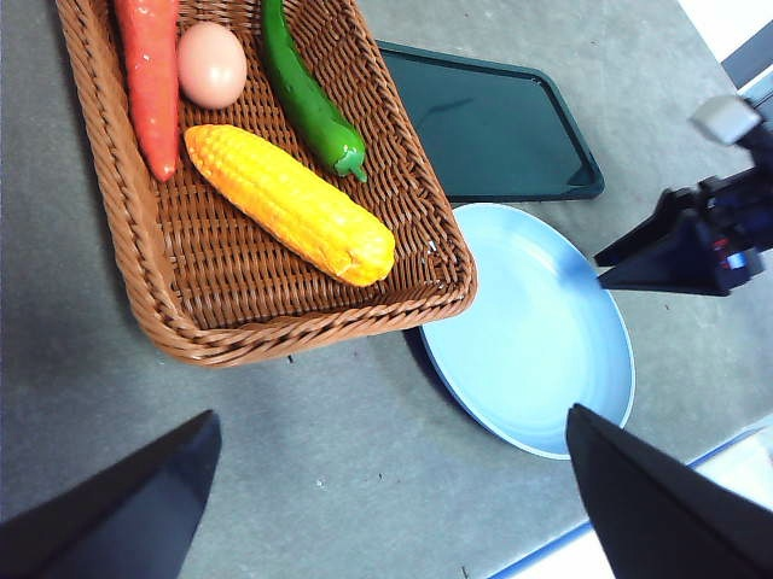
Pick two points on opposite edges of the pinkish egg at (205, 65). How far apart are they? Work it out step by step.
True size ≈ 4.1 cm
Opposite edges: (178, 65), (246, 65)
Size in pixels = 246 - 178 = 68 px
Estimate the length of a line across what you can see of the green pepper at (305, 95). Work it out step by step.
True size ≈ 2.9 cm
Opposite edges: (284, 108), (320, 87)
Size in pixels = √((320 - 284)² + (108 - 87)²) = 42 px
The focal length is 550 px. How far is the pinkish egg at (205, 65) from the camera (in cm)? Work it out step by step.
Distance = focal length · true size / size in pixels = 550 · 4.1 / 68 = 33.2 cm
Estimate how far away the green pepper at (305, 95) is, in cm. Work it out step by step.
Distance = focal length · true size / size in pixels = 550 · 2.9 / 42 = 38.0 cm
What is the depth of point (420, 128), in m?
0.483
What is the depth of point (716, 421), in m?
0.506
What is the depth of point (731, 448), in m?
0.498
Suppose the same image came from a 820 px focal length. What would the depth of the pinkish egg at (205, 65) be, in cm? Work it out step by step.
Distance = focal length · true size / size in pixels = 820 · 4.1 / 68 = 49.4 cm
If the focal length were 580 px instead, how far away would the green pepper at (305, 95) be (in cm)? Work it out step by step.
Distance = focal length · true size / size in pixels = 580 · 2.9 / 42 = 40.0 cm
